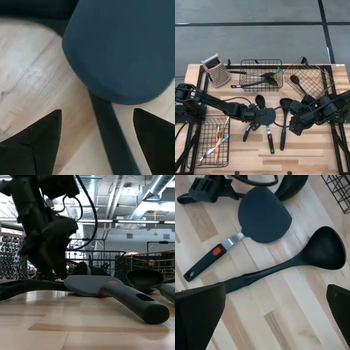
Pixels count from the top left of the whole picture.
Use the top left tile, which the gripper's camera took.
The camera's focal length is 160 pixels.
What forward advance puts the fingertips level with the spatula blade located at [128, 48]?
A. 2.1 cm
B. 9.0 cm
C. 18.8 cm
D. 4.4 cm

A

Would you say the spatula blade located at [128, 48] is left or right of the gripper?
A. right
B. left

A

